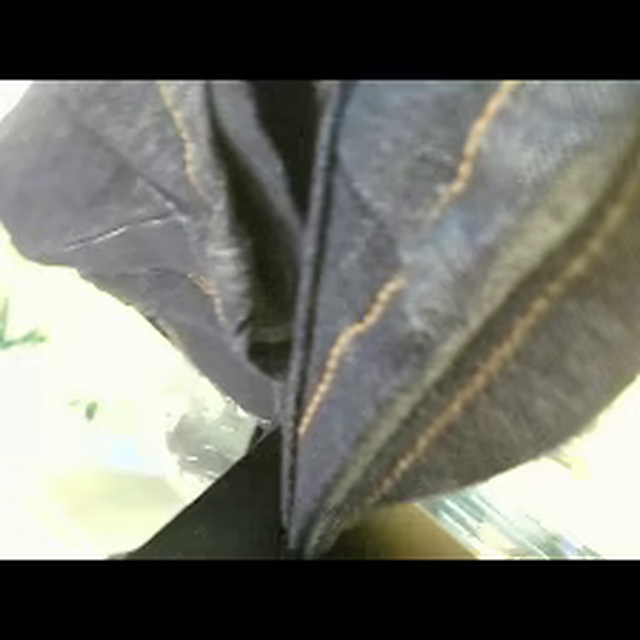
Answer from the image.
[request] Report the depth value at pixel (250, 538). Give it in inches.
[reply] About 4.2 in.
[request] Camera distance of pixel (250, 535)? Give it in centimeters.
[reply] About 10.7 cm.
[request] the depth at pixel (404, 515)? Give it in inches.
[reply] About 4.6 in.
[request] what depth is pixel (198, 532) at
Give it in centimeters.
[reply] About 10.8 cm.
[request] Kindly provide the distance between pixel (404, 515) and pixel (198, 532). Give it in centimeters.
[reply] About 3.7 cm.
